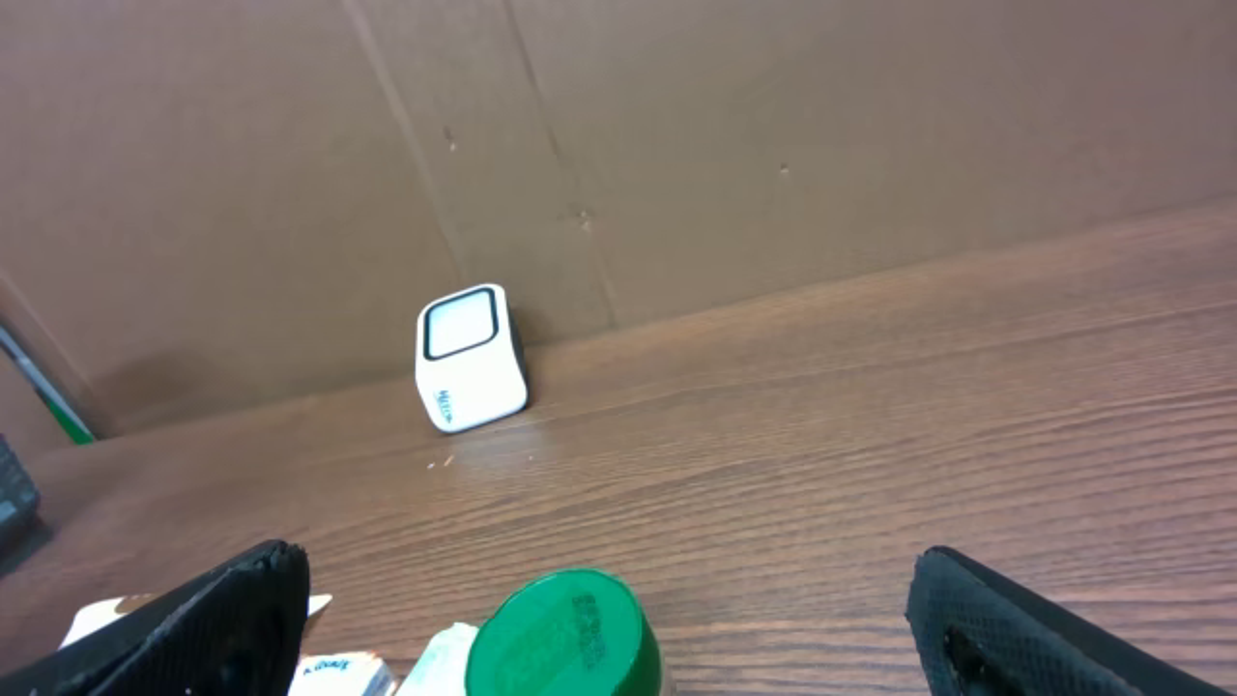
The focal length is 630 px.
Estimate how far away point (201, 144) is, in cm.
64.8
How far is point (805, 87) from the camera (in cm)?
52.5
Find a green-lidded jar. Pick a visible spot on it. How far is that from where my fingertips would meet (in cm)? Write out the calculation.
Where the fingertips would meet: pixel (611, 575), depth ≈ 9.5 cm
Green-lidded jar: pixel (565, 644), depth ≈ 21.8 cm
Ahead = object depth − fingertip depth = 21.8 − 9.5 = 12.3 cm
Right of the fingertips ≈ -1.6 cm
Down from the fingertips ≈ 7.0 cm
Total distance = √(ahead² + right² + down²) = √(12.3² + (-1.6)² + 7.0²) = 14.2 cm
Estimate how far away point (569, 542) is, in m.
0.390
